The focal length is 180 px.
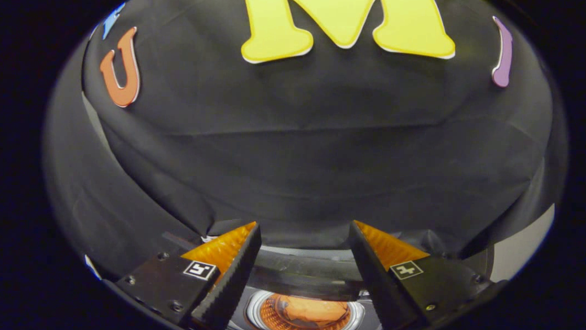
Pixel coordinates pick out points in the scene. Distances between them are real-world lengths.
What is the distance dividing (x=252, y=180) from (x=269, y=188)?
0.203 feet

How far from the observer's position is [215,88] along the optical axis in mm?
299

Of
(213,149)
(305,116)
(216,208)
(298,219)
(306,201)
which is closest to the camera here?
(305,116)

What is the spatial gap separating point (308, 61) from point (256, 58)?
0.285 ft

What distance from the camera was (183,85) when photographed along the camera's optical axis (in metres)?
0.300

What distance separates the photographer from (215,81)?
11.27 inches

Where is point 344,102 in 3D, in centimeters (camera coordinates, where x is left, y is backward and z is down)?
(-8.9, -28.2, -12.3)

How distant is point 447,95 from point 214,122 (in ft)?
1.644

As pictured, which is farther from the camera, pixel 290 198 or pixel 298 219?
pixel 298 219

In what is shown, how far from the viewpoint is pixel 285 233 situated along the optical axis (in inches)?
32.72

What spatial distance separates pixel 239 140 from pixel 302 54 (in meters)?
0.262

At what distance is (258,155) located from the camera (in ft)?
1.424

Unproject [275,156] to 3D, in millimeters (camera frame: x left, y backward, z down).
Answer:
(41, -426, -23)

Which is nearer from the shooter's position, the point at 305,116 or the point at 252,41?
the point at 252,41

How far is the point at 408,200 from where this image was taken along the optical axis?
500mm

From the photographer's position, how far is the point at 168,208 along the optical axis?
77.7cm

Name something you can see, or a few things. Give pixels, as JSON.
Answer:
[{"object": "washing machine", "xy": [369, 326]}, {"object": "dark lid", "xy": [302, 278]}]

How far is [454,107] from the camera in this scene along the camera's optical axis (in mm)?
224
